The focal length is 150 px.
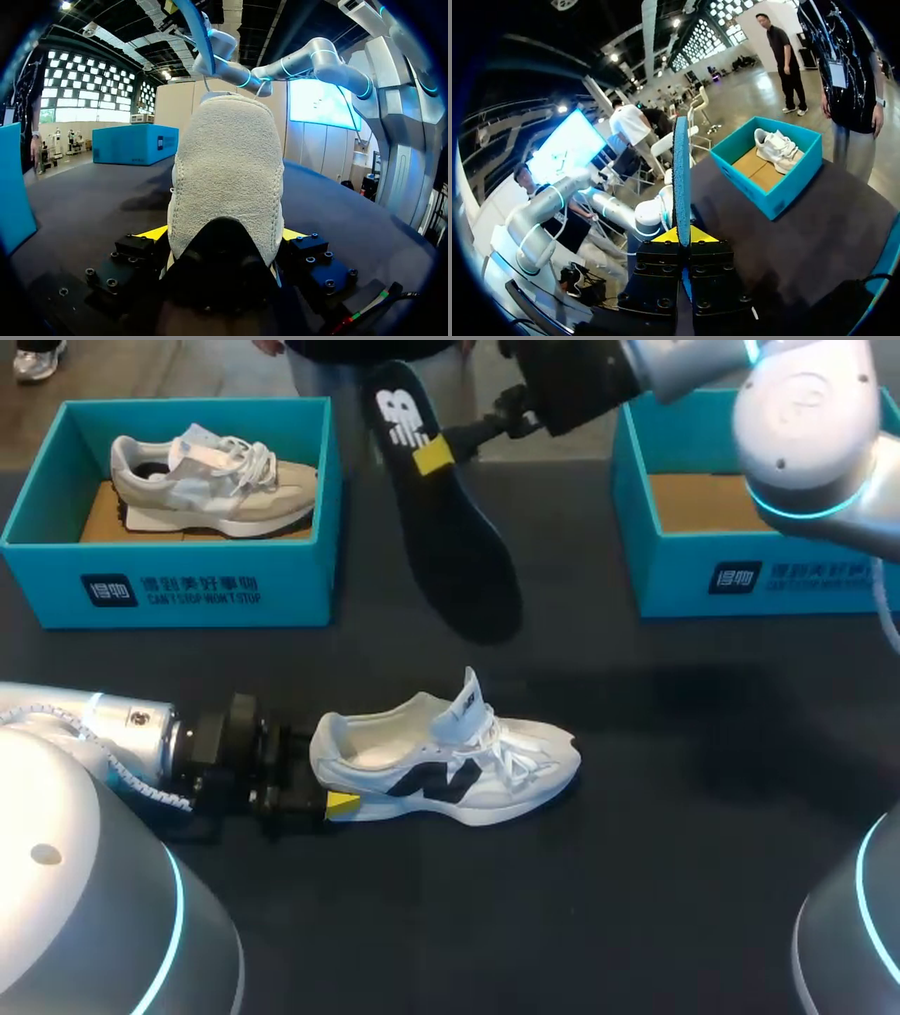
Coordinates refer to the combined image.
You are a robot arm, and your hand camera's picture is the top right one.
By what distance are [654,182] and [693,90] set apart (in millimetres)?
5271

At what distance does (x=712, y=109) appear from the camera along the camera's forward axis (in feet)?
13.853

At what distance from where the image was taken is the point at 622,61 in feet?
14.951

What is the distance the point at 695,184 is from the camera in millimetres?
775

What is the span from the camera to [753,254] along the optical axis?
353 mm

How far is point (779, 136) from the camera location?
46.8 centimetres

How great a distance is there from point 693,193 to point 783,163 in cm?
44.3

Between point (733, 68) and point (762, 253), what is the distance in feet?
25.090

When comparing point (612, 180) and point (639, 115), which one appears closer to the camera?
point (639, 115)

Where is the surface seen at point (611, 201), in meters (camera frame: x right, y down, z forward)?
(-0.314, 0.126, 0.555)

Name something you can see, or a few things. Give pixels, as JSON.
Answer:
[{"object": "insole", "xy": [682, 168]}]

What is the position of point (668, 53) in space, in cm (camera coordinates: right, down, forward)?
(-85.1, -562.8, 523.1)

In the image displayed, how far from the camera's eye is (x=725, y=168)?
54.4cm

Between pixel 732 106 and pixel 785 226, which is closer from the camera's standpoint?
pixel 785 226

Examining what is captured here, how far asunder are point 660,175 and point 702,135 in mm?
1300

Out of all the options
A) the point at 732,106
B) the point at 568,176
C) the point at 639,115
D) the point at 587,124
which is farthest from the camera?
the point at 732,106

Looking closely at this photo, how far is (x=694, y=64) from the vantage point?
18.354 feet

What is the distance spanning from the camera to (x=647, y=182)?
2.892 meters
